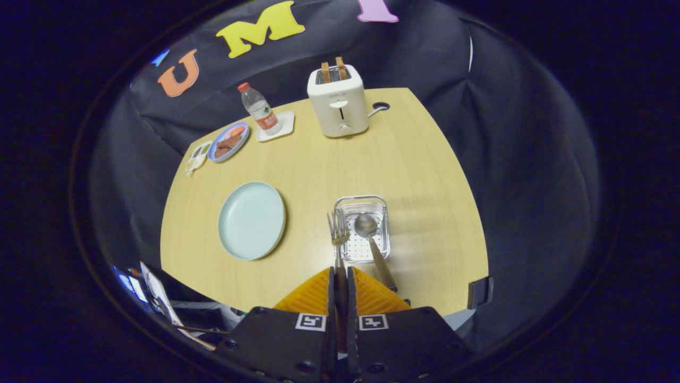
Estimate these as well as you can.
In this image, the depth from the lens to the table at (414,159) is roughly 37 centimeters.
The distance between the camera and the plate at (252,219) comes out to 37 centimeters.
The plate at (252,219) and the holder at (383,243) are 31 centimeters apart.
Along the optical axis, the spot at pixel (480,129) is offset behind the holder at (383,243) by 25 centimeters.
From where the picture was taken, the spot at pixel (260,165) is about 45 centimeters away.
